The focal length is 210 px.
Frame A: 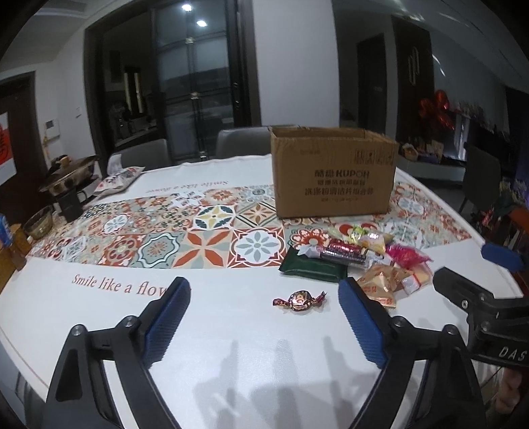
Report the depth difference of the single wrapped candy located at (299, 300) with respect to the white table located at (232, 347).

1.4 inches more distance.

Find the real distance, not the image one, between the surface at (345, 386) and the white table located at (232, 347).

Best guess: 4.9 inches.

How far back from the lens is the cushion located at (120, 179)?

It's about 23.5 inches away.

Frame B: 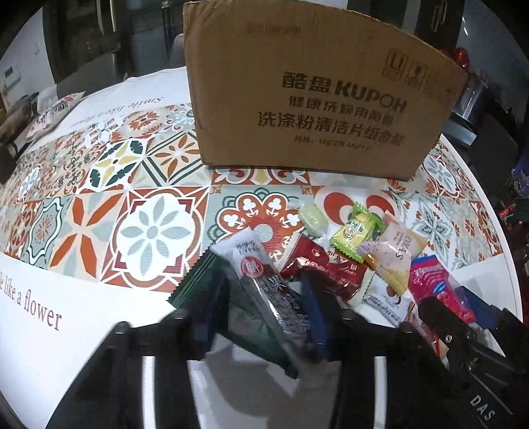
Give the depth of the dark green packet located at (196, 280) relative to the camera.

About 4.7 inches from the camera.

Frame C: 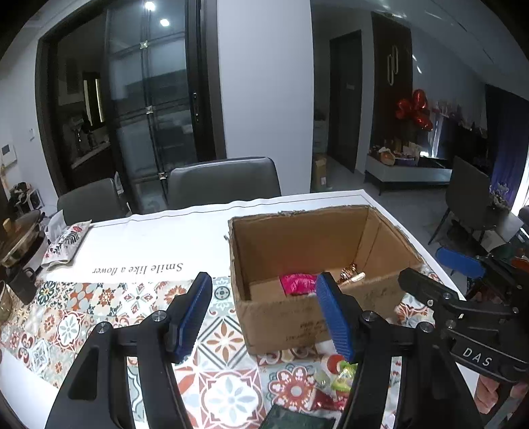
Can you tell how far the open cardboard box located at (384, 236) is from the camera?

About 11.1 inches.

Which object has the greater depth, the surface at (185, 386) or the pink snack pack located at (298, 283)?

The pink snack pack located at (298, 283) is farther.

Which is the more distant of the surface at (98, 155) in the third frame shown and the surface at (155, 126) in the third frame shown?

The surface at (98, 155) in the third frame shown is farther.

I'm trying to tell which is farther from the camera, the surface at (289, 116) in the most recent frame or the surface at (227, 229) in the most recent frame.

The surface at (289, 116) in the most recent frame, by depth.

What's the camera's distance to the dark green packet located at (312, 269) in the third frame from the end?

The camera is 10.3 inches from the dark green packet located at (312, 269) in the third frame from the end.

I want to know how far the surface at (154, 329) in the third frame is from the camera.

I'd estimate 2.5 inches.

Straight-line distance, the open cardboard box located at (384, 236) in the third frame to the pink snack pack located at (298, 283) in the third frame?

Estimated: 6.3 inches.

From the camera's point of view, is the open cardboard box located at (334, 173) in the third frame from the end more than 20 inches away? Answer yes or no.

No

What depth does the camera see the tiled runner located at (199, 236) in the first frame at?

The camera is 14.2 inches from the tiled runner located at (199, 236) in the first frame.

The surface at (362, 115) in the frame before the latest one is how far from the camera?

Maybe 5.4 inches.

